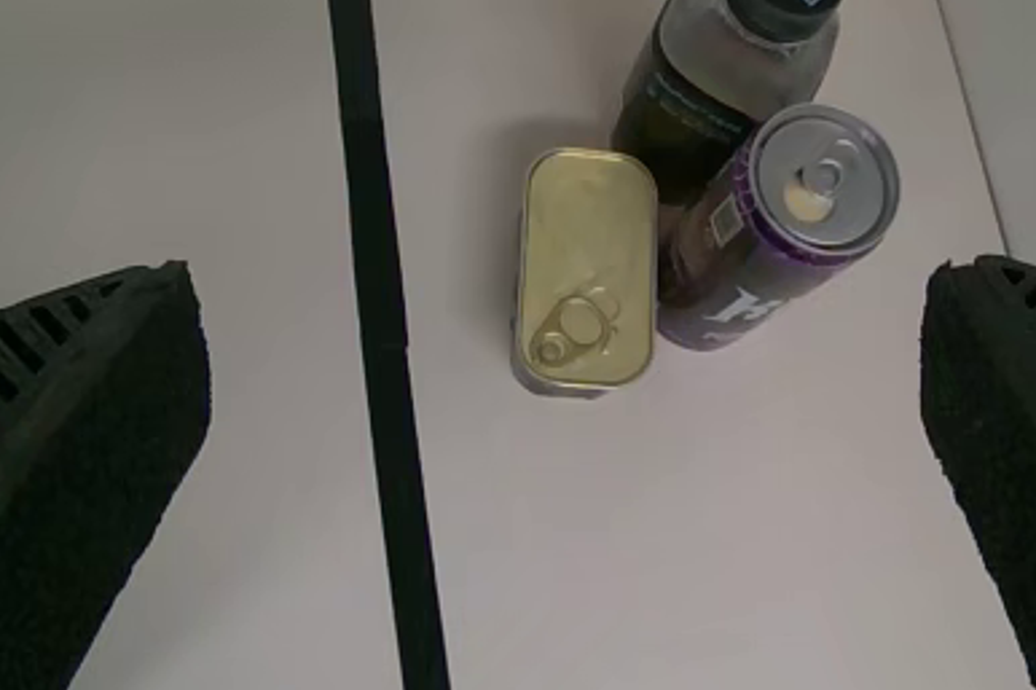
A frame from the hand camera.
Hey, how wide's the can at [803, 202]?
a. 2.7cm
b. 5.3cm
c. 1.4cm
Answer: b. 5.3cm
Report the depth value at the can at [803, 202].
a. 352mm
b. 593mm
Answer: a. 352mm
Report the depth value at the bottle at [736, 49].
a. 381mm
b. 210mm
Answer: a. 381mm
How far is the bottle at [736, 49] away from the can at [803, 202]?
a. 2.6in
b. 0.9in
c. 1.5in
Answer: a. 2.6in
